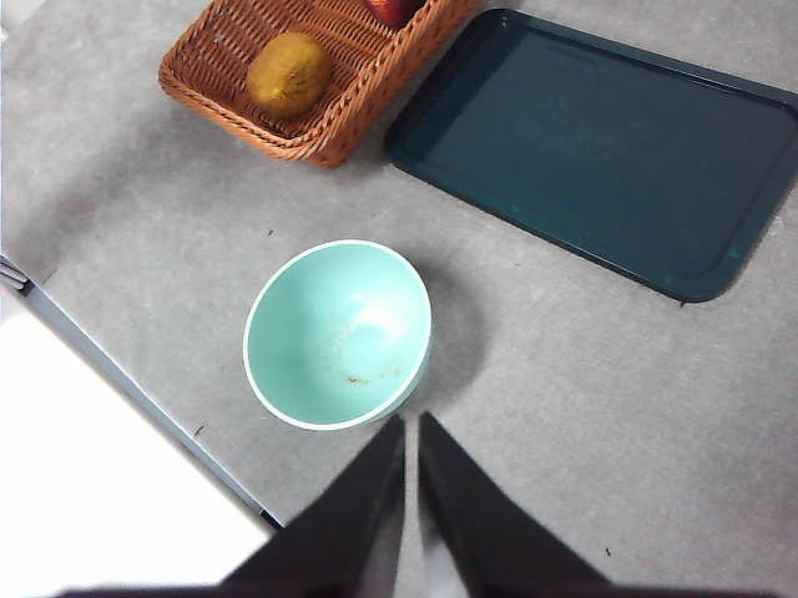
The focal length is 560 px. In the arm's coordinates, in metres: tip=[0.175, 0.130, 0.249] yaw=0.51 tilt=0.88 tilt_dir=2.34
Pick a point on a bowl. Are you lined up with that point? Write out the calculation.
Bowl: at (339, 324)
Spot straight below the gripper: (528, 527)
Offset right in the picture ≈ -0.119 m
Offset up in the picture ≈ 0.134 m
Picture right, in the arm's axes = (cos(yaw), sin(yaw)) = (cos(0.51), sin(0.51)) = (0.873, 0.488)
Picture up, in the arm's axes = (-sin(yaw), cos(yaw)) = (-0.488, 0.873)
Move = offset right × picture right + offset up × picture up = -0.119 × (0.873, 0.488) + 0.134 × (-0.488, 0.873) = (-0.169, 0.059) m
Target = tip + move = (0.175, 0.130) + (-0.169, 0.059) = (0.006, 0.189) m
Length of the move = √((-0.169)² + 0.059²) = 0.179 m
Lined up (within 0.02 m)? 0.179 ≥ 0.02, so no
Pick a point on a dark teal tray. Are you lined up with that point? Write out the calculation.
Dark teal tray: at (650, 162)
Spot straight below the gripper: (528, 527)
Offset right in the picture ≈ 0.102 m
Offset up in the picture ≈ 0.226 m
Picture right, in the arm's axes = (cos(yaw), sin(yaw)) = (cos(0.51), sin(0.51)) = (0.873, 0.488)
Picture up, in the arm's axes = (-sin(yaw), cos(yaw)) = (-0.488, 0.873)
Move = offset right × picture right + offset up × picture up = 0.102 × (0.873, 0.488) + 0.226 × (-0.488, 0.873) = (-0.021, 0.247) m
Target = tip + move = (0.175, 0.130) + (-0.021, 0.247) = (0.154, 0.377) m
Length of the move = √((-0.021)² + 0.247²) = 0.248 m
Lined up (within 0.02 m)? 0.248 ≥ 0.02, so no
